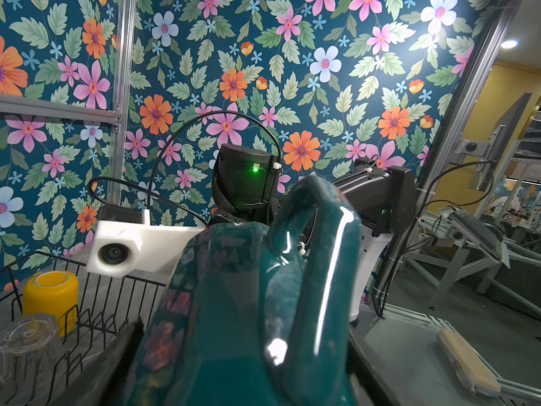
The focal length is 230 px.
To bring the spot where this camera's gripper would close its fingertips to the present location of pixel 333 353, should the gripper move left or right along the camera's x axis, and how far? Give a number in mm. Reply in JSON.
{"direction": "right", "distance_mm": 28}

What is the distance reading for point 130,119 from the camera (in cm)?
72.8

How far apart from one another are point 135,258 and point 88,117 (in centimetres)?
65.3

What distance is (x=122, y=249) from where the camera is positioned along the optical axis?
155 millimetres

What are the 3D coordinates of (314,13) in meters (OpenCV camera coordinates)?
(0.121, -0.500, 0.668)

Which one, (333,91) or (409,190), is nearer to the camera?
(409,190)

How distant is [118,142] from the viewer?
726mm

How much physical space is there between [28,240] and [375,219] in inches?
31.85

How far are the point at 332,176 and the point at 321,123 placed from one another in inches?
6.42

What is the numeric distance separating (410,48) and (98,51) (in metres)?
0.881

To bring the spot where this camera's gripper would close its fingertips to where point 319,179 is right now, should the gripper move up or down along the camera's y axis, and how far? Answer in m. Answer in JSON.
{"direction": "up", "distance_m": 0.059}

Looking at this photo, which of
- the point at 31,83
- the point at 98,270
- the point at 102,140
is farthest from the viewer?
the point at 102,140

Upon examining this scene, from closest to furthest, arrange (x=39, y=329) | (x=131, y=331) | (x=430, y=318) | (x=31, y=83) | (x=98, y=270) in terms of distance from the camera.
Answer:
(x=131, y=331)
(x=98, y=270)
(x=39, y=329)
(x=31, y=83)
(x=430, y=318)

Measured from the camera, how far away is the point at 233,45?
0.682 m

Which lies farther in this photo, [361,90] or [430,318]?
[430,318]

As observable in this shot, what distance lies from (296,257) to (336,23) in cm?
78.4

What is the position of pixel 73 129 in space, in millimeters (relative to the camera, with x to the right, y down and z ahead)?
(-547, -192, 564)

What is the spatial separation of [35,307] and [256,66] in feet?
2.474

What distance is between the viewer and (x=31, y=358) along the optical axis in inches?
10.96

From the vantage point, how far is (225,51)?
68.5 cm

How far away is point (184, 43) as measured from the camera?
2.218ft

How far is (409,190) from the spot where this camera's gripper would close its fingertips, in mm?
395

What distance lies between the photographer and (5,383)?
0.899 feet

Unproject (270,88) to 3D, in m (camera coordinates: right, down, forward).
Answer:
(-0.006, -0.331, 0.713)

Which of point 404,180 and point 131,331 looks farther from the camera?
point 404,180

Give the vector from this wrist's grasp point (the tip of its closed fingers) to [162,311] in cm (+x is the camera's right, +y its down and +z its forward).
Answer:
(-2.5, -1.6, -1.6)

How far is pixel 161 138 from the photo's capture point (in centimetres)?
74.5
